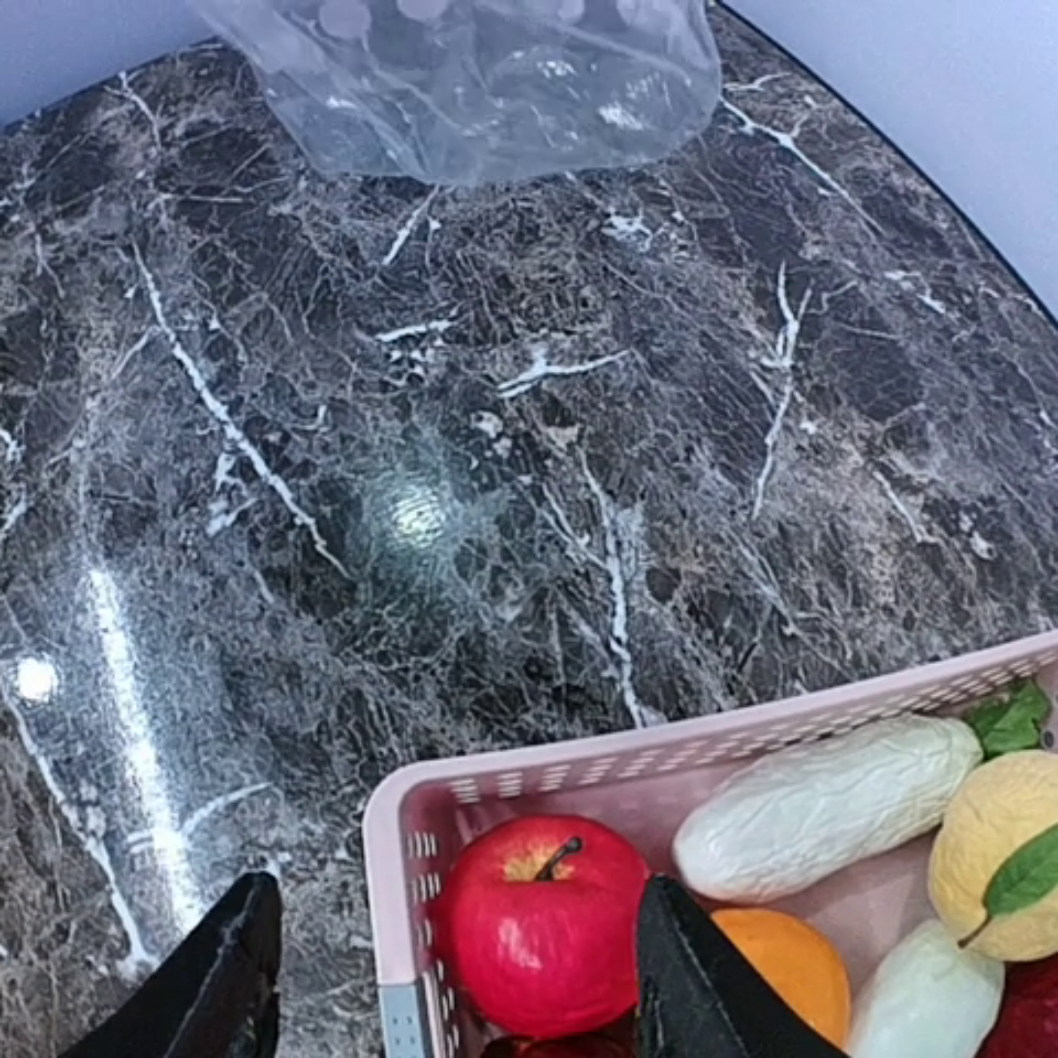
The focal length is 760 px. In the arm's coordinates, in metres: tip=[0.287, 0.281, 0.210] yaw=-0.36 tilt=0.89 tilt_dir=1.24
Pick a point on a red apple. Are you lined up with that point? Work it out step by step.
Red apple: at (536, 913)
Spot straight below the gripper: (478, 887)
Error right in the picture ≈ 0.018 m
Error up in the picture ≈ -0.007 m
Picture right, in the arm's axes = (cos(yaw), sin(yaw)) = (cos(-0.36), sin(-0.36)) = (0.936, -0.352)
Picture up, in the arm's axes = (-sin(yaw), cos(yaw)) = (0.352, 0.936)
Move = error right × picture right + error up × picture up = 0.018 × (0.936, -0.352) + (-0.007) × (0.352, 0.936) = (0.014, -0.013) m
Target = tip + move = (0.287, 0.281) + (0.014, -0.013) = (0.301, 0.268) m
Length of the move = √(0.014² + (-0.013)²) = 0.019 m
Lined up (within 0.02 m)? 0.019 < 0.02, so yes
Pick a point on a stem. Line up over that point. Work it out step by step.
Stem: at (571, 847)
Spot straight below the gripper: (478, 887)
Error right in the picture ≈ 0.030 m
Error up in the picture ≈ 0.012 m
Picture right, in the arm's axes = (cos(yaw), sin(yaw)) = (cos(-0.36), sin(-0.36)) = (0.936, -0.352)
Picture up, in the arm's axes = (-sin(yaw), cos(yaw)) = (0.352, 0.936)
Move = error right × picture right + error up × picture up = 0.030 × (0.936, -0.352) + 0.012 × (0.352, 0.936) = (0.032, 0.001) m
Target = tip + move = (0.287, 0.281) + (0.032, 0.001) = (0.319, 0.282) m
Length of the move = √(0.032² + 0.001²) = 0.032 m
Lined up already (within 0.02 m)? 0.032 ≥ 0.02, so no
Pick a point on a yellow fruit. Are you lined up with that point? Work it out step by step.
Yellow fruit: at (1017, 794)
Spot straight below the gripper: (478, 887)
Error right in the picture ≈ 0.178 m
Error up in the picture ≈ 0.009 m
Picture right, in the arm's axes = (cos(yaw), sin(yaw)) = (cos(-0.36), sin(-0.36)) = (0.936, -0.352)
Picture up, in the arm's axes = (-sin(yaw), cos(yaw)) = (0.352, 0.936)
Move = error right × picture right + error up × picture up = 0.178 × (0.936, -0.352) + 0.009 × (0.352, 0.936) = (0.170, -0.054) m
Target = tip + move = (0.287, 0.281) + (0.170, -0.054) = (0.457, 0.227) m
Length of the move = √(0.170² + (-0.054)²) = 0.178 m
Lined up (within 0.02 m)? 0.178 ≥ 0.02, so no
